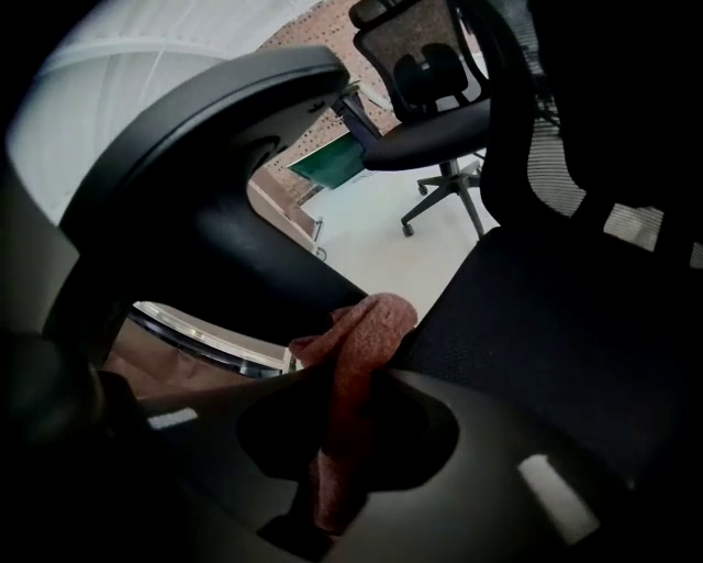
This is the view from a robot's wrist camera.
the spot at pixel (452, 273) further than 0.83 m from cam no
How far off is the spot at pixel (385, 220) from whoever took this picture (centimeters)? about 107.5 cm
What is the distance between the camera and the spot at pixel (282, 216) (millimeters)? about 846 mm
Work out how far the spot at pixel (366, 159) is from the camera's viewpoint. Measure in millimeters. about 555 mm
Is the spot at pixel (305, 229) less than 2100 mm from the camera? yes
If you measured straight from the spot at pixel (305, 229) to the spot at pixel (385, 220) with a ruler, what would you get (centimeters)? about 53.5 cm
